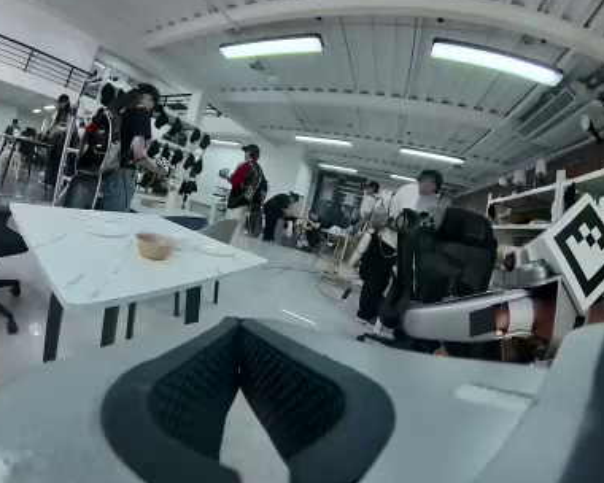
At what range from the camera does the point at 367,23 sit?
72.35 inches

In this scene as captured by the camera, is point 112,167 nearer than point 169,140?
Yes

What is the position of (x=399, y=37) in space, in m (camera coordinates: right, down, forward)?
(1.136, -1.991, 1.960)

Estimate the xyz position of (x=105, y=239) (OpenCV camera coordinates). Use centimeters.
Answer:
(-54.5, 1.2, 53.5)

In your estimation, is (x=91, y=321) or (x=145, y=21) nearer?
(x=91, y=321)

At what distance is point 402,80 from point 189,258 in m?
3.453

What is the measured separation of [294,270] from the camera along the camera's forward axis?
3.845 m

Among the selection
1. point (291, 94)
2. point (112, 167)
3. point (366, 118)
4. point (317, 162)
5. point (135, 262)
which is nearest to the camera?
point (135, 262)

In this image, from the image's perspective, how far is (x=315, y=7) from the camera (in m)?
1.556

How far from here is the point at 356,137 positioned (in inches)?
204.22

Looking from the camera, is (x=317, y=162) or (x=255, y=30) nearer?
(x=255, y=30)

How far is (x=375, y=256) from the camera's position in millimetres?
2493

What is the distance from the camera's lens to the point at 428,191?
230.0cm

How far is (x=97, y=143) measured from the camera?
99.1 cm

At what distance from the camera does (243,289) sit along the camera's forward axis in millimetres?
2489

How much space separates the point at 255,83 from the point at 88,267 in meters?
4.243

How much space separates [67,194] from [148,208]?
732mm

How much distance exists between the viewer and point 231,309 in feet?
6.534

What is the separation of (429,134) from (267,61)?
3.315 m

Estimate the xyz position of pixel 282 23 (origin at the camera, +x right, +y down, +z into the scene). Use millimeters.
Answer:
(-72, -2310, 1964)

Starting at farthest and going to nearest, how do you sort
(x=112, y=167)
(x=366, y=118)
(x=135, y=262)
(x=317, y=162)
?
(x=317, y=162) → (x=366, y=118) → (x=112, y=167) → (x=135, y=262)

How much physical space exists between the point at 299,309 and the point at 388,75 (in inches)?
119.92

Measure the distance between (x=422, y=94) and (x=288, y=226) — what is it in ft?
11.903
